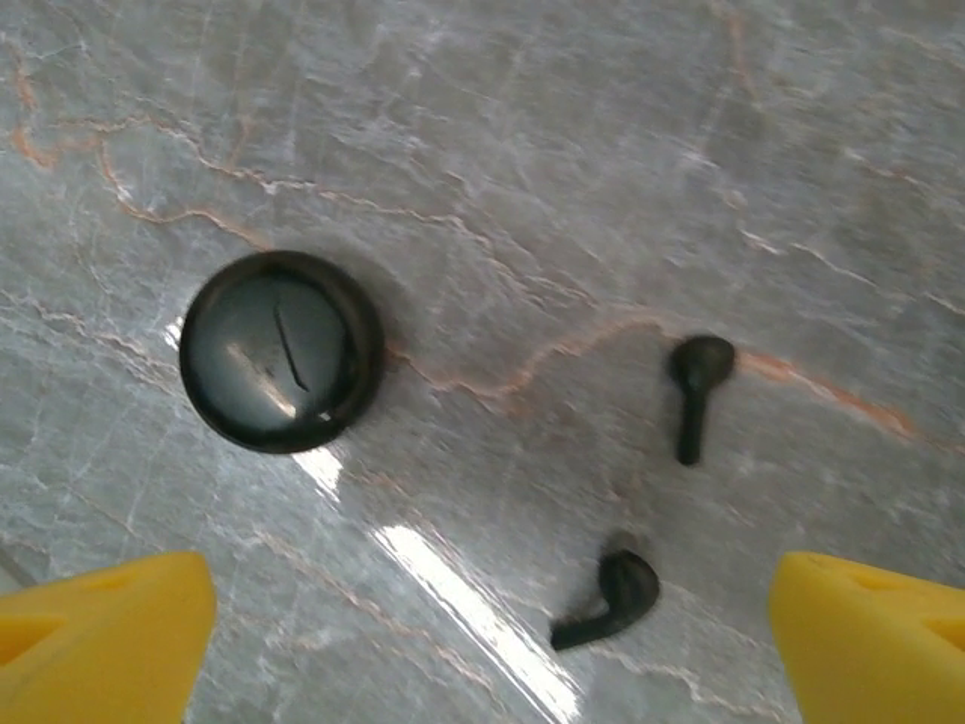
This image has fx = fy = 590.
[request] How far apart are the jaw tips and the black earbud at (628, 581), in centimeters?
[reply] Approx. 6.4 centimeters
